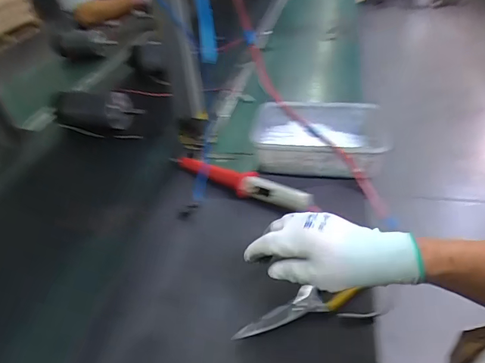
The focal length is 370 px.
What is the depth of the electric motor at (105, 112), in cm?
84.5
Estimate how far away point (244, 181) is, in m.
0.595
